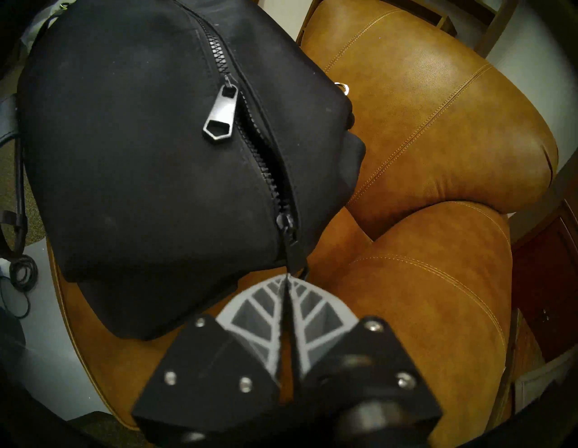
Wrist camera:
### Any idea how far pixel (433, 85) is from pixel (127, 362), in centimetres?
69.3 centimetres

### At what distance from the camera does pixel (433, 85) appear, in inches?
16.1 inches

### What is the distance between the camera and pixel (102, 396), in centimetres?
18.4 centimetres

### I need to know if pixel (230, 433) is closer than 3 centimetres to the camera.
nope

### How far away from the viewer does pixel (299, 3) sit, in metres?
1.613 metres

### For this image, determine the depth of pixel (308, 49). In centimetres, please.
57.7 centimetres

